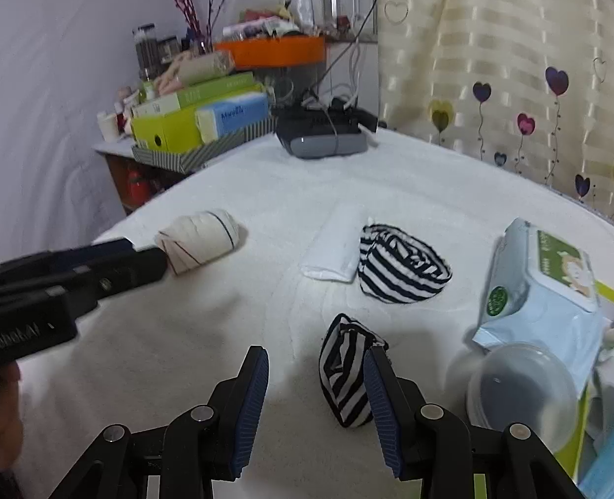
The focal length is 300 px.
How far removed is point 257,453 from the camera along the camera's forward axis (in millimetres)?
150

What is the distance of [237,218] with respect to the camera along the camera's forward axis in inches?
13.53

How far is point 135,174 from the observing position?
0.935 meters

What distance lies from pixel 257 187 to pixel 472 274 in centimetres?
28.3

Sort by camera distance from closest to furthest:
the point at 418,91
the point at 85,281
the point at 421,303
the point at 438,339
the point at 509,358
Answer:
1. the point at 85,281
2. the point at 509,358
3. the point at 438,339
4. the point at 421,303
5. the point at 418,91

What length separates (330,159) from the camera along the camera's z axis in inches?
18.04

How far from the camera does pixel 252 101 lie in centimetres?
54.5

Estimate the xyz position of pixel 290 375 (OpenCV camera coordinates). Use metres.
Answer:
(-0.012, 0.085, 0.193)

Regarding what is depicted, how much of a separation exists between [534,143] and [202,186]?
26.77 inches

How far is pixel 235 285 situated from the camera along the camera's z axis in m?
0.261

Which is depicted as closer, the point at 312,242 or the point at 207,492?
the point at 207,492

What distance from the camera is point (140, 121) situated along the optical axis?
52.1cm

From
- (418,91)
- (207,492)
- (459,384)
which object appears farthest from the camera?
(418,91)

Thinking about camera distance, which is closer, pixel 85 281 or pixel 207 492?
pixel 207 492

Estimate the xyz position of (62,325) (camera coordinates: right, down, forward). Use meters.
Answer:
(-0.084, 0.023, 0.076)

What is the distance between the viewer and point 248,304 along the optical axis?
243 millimetres

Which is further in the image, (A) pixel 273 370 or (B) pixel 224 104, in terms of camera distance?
(B) pixel 224 104

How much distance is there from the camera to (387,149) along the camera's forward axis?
485 millimetres

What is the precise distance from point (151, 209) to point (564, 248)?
0.474 metres

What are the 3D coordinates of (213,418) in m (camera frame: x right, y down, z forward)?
(-0.026, 0.046, 0.072)

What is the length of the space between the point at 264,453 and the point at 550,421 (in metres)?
0.163

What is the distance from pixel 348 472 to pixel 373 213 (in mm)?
266

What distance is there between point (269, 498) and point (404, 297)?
0.174 meters
